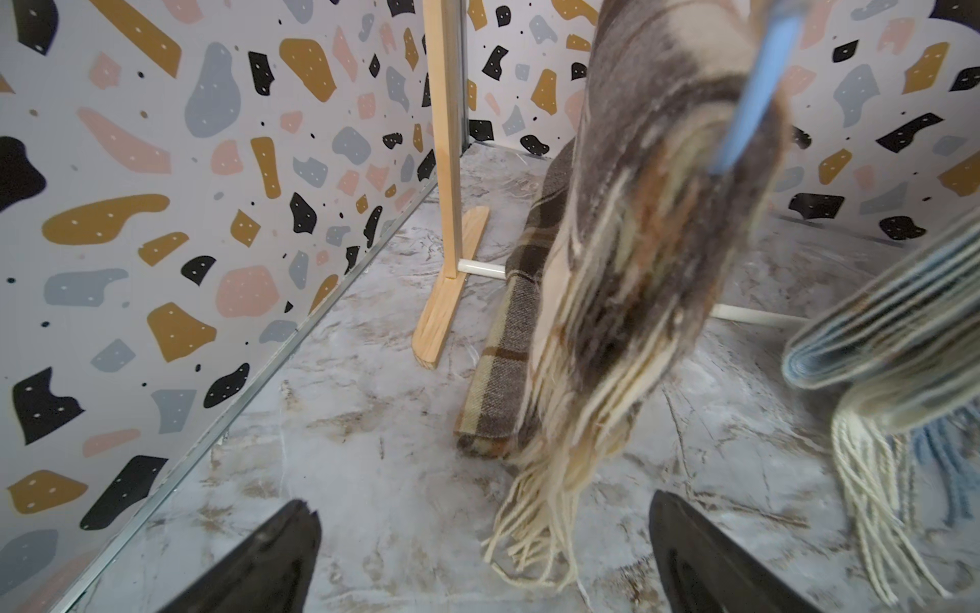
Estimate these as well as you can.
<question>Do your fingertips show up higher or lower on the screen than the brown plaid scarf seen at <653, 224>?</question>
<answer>lower</answer>
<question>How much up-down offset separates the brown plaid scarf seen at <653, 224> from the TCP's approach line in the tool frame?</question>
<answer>up: 0.07 m</answer>
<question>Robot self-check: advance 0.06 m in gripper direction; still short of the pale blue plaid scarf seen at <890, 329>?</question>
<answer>yep</answer>
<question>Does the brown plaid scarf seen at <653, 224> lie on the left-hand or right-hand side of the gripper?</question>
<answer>right</answer>
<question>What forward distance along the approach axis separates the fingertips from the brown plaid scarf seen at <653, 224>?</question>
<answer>0.02 m</answer>
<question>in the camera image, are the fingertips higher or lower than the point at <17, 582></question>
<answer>higher</answer>
